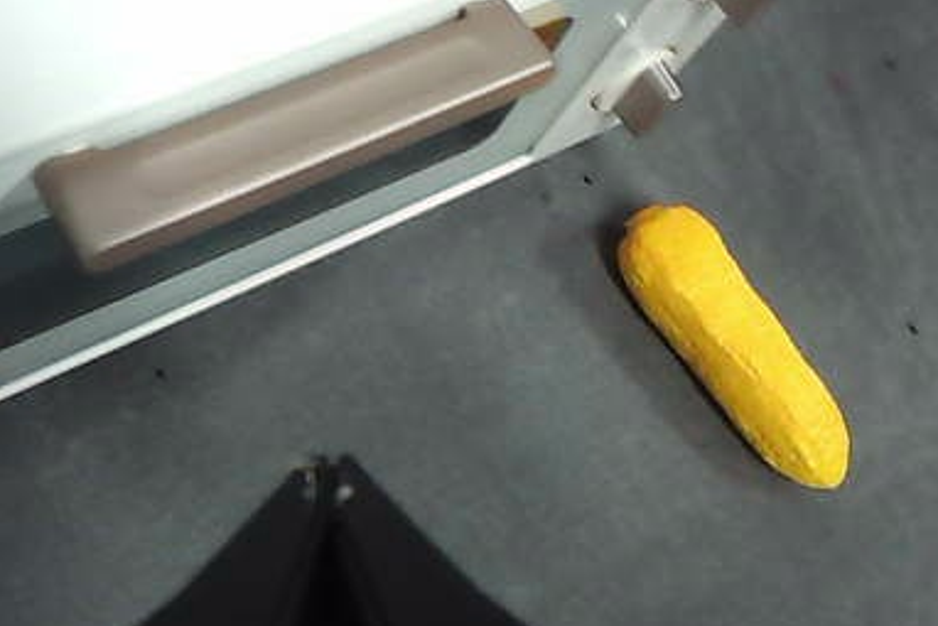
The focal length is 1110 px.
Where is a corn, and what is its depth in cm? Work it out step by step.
Location: (683, 273)
Edge pixels: (638, 212), (832, 487)
Span in the image = √((832 - 638)² + (487 - 212)²) = 337 px
True span ≈ 13.7 cm
Distance = focal length · true span / span in the image = 1110 · 13.7 / 337 = 45.1 cm
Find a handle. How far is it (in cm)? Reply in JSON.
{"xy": [131, 200], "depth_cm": 25.5}
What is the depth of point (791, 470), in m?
0.461
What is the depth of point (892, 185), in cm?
55.2
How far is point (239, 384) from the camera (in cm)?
44.5
